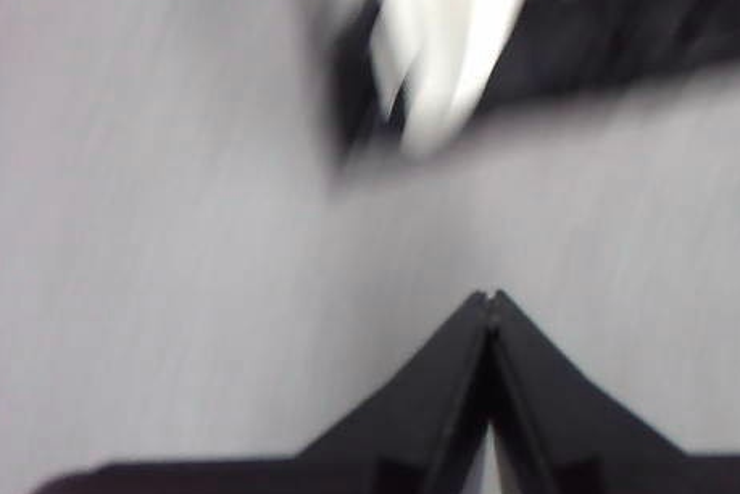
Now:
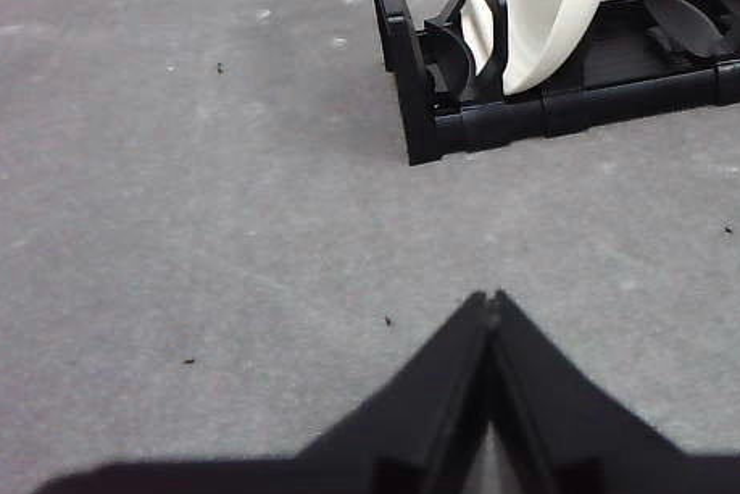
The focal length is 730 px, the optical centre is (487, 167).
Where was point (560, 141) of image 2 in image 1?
[462, 145]
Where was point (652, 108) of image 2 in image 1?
[537, 116]
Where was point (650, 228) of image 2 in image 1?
[519, 239]
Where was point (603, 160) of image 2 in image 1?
[494, 168]
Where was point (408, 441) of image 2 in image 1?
on the gripper
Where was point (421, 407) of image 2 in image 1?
on the gripper
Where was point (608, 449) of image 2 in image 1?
on the gripper
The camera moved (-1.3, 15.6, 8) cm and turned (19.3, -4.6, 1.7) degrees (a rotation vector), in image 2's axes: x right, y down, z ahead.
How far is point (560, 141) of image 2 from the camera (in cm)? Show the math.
Same point in image 1: (462, 145)
Lens distortion: small
Corrected for the turn = (462, 145) rotated by (-19.3, 4.6, -1.7) degrees = (525, 398)
Shift in y = 398 - 141 = 257 px
Pixels from centre = 398 - 167 = 231 px
Depth = (focal length · move down - pixels from centre · move ahead) / shift = (730 · 15.6 - 231 · 8) / 257 = (11388 - 1848) / 257 = 9540 / 257 = 37.1 cm
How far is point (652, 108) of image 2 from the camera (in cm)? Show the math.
Same point in image 1: (537, 116)
Lens distortion: small
Corrected for the turn = (537, 116) rotated by (-19.3, 4.6, -1.7) degrees = (602, 365)
Shift in y = 365 - 108 = 257 px
Pixels from centre = 365 - 167 = 198 px
Depth = (focal length · move down - pixels from centre · move ahead) / shift = (730 · 15.6 - 198 · 8) / 257 = (11388 - 1584) / 257 = 9804 / 257 = 38.1 cm
